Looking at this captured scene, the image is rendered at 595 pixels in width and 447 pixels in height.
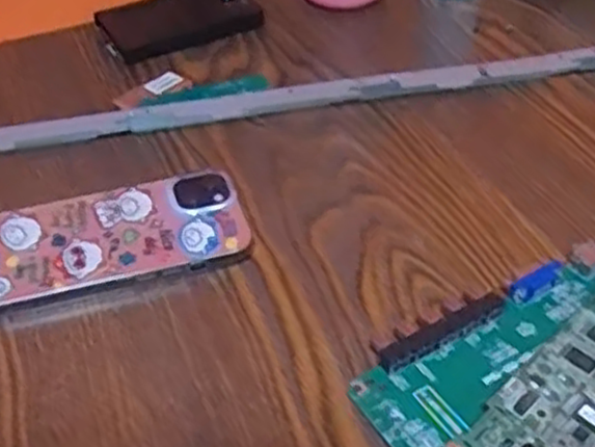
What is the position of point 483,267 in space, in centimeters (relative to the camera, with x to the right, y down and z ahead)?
(9.5, 2.2, 41.2)

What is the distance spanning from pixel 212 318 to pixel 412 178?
0.150m

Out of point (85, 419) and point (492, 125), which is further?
point (492, 125)

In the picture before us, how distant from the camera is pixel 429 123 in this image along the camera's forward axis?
49.8 centimetres

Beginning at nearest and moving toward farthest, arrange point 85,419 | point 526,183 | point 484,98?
point 85,419 → point 526,183 → point 484,98

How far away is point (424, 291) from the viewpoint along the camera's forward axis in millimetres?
397

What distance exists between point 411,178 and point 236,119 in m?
0.123

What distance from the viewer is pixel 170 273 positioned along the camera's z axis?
15.80 inches

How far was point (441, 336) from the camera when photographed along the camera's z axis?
0.362 metres

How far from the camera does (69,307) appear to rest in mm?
397

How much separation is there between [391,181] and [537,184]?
3.16 inches

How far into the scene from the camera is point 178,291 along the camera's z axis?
397mm

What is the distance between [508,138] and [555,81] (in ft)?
0.243

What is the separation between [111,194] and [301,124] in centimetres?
12.9

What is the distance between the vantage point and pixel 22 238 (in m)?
0.415

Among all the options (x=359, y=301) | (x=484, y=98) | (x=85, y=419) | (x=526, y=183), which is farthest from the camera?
(x=484, y=98)

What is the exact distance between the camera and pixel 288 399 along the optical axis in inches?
13.78

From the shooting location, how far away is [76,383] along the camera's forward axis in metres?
0.363

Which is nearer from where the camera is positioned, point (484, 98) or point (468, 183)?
point (468, 183)

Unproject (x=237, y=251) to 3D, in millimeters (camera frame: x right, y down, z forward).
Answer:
(-31, 14, 408)

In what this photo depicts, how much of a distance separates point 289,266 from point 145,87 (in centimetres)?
19.2

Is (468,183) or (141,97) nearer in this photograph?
(468,183)

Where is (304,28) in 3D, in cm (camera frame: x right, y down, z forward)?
(0.5, -14.7, 59.4)
